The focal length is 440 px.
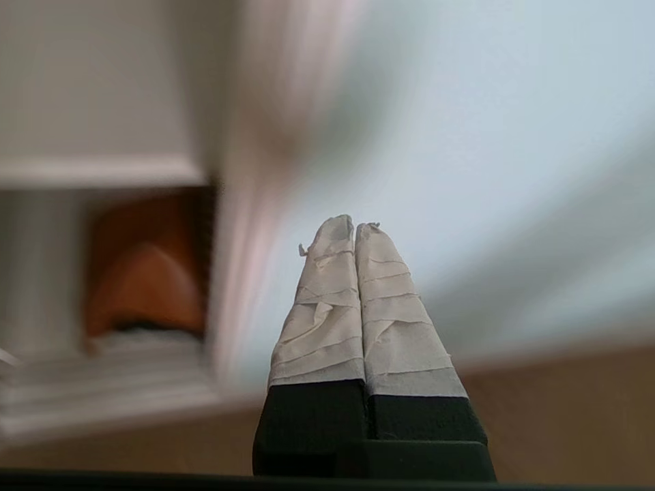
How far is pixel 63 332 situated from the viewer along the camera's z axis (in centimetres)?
65.7

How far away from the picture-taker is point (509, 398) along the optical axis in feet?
2.863

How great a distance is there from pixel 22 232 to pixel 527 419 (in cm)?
90.8

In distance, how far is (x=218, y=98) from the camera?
324 mm

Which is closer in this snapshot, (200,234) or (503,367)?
(200,234)

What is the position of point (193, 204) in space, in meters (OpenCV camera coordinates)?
(-0.197, -0.061, 0.643)

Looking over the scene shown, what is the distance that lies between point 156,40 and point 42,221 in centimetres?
42.2

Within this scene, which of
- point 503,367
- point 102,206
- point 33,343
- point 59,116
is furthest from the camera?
point 503,367

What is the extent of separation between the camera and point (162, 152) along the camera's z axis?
0.297 metres

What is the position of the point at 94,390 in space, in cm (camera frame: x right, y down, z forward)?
(-34.4, 21.4, 63.5)

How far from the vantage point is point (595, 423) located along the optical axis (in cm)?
89.4

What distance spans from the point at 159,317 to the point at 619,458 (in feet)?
2.941

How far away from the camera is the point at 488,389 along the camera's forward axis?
86.9 centimetres

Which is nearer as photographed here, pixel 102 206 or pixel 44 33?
pixel 44 33

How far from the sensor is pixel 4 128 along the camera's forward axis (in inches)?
10.97

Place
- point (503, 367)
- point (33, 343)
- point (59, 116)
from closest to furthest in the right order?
point (59, 116), point (33, 343), point (503, 367)

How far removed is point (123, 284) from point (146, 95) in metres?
0.365

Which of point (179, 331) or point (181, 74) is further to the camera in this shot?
point (179, 331)

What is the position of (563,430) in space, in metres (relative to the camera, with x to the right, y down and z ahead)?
(0.454, 0.358, 0.870)

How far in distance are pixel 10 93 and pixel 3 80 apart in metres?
0.013

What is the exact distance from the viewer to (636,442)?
35.34 inches

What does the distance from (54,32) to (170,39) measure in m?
0.084

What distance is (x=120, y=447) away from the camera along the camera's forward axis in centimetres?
67.0
